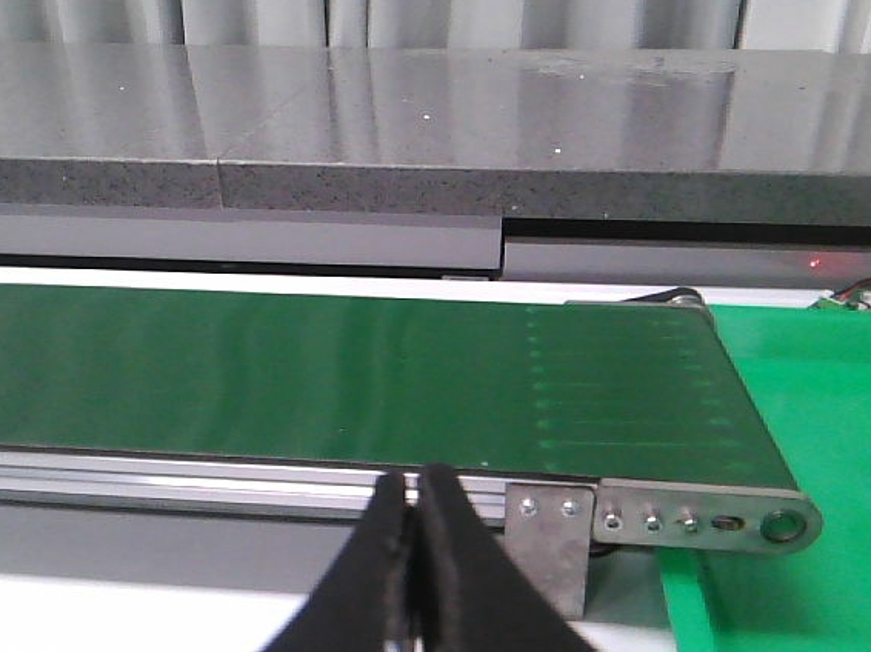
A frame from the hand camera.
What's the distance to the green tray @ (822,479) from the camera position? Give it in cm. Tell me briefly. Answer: About 38.3 cm from the camera.
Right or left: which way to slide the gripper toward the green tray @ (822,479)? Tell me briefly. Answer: Confirmed: right.
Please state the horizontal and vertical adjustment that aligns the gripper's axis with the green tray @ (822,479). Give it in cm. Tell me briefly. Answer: You'd move 20.6 cm right and 13.7 cm down.
